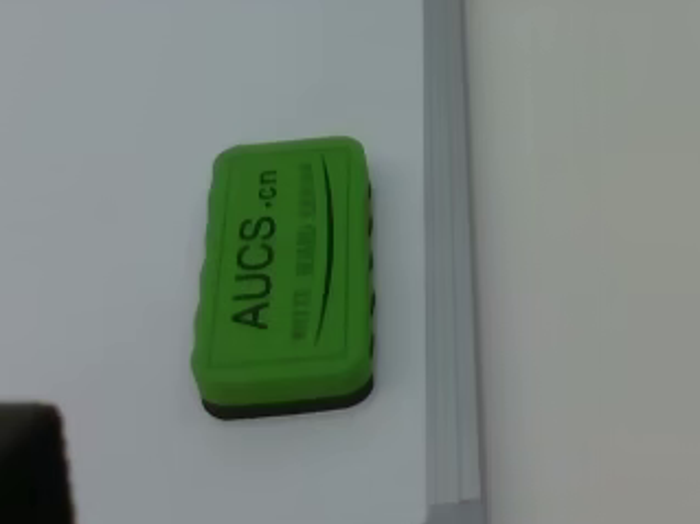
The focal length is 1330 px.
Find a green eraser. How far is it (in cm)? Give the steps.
Location: (284, 321)
Endpoints: (200, 281), (368, 275)
Apparent size = sqrt((368 - 200)^2 + (281 - 275)^2) = 168 px
Real size ≈ 5.6 cm
Distance from the camera = focal length * real size / apparent size = 1330 * 5.6 / 168 = 44.3 cm
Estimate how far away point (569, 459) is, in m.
0.43
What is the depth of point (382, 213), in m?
0.49
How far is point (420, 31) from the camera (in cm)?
56.3
